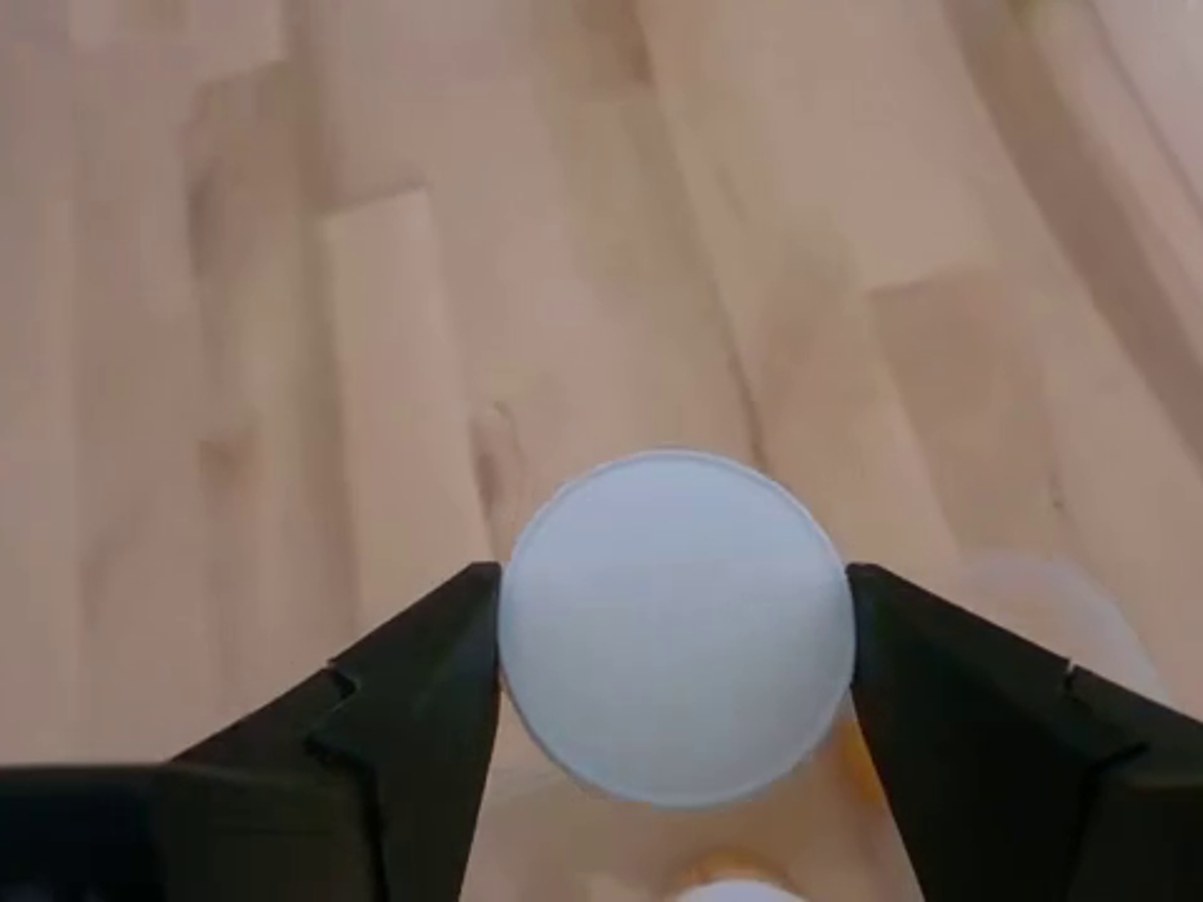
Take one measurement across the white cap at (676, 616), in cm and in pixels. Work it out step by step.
True size ≈ 4.3 cm
Edge pixels: (676, 452), (676, 805)
Size in the image = 805 − 452 = 353 px
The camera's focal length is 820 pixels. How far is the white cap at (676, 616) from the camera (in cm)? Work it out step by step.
Depth = focal length × true size / size in the image = 820 × 4.3 / 353 = 10.0 cm
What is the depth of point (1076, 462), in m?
0.247
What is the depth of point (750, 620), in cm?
10.0
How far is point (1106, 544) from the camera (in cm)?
23.8
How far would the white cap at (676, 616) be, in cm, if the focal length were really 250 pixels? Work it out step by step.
Depth = focal length × true size / size in the image = 250 × 4.3 / 353 = 3.0 cm
